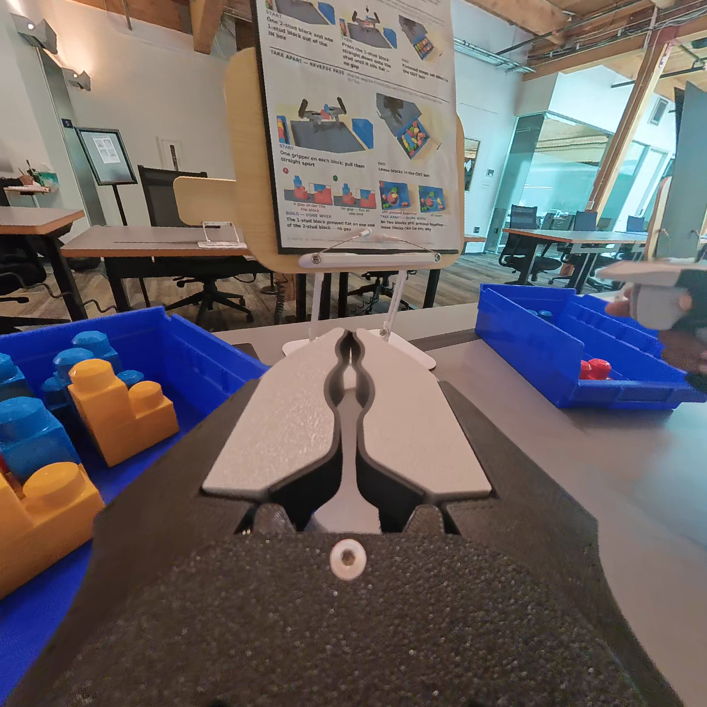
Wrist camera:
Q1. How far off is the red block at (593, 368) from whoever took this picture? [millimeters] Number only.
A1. 416

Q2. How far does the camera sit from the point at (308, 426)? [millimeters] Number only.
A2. 78

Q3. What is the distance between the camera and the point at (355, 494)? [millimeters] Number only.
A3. 272

